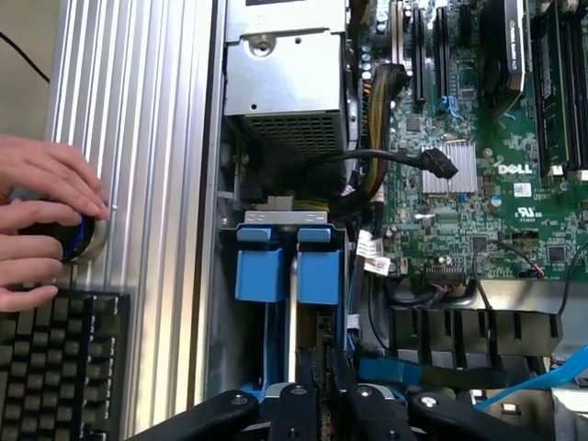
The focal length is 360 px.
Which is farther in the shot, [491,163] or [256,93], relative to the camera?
[491,163]

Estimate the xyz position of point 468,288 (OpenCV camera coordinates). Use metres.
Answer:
(0.152, 0.056, 0.313)

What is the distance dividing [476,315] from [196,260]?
0.176 meters

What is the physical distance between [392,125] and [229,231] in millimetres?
208

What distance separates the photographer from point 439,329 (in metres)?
0.231

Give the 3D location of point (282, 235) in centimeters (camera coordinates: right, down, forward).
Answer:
(-0.6, 0.6, 19.9)

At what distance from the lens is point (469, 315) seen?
0.228m

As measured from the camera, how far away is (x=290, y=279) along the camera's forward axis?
197 millimetres

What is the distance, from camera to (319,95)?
189 mm

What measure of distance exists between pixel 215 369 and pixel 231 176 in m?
0.107

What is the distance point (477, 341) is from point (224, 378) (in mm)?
157

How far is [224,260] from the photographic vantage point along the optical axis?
0.646 ft

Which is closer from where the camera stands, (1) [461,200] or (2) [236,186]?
(2) [236,186]

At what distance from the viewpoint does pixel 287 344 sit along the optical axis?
0.196 metres

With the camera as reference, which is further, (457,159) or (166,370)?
(166,370)

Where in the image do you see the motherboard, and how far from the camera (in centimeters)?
[478, 230], 30.6 centimeters

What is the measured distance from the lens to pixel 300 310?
190mm

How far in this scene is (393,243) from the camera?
1.037 feet
